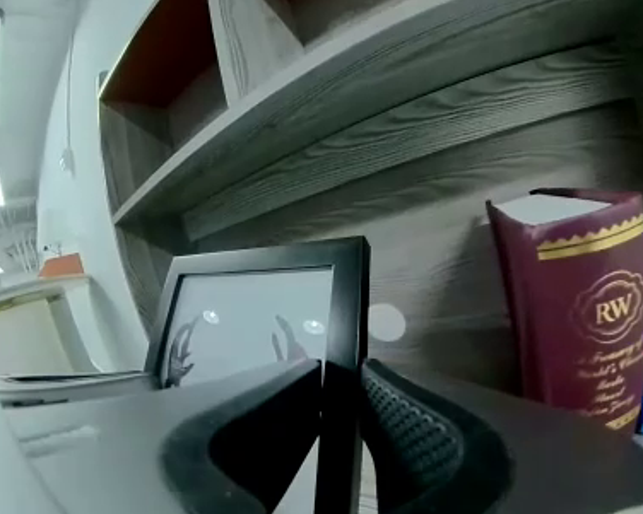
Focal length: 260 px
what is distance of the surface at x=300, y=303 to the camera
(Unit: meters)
about 0.135 m
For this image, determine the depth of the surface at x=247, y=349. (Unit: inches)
about 5.5 in
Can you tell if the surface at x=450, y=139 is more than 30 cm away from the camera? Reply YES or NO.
NO
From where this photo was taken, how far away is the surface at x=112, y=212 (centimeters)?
about 32.6 cm
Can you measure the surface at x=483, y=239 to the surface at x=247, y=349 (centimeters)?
about 21.9 cm
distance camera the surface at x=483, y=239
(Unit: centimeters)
about 21.7 cm
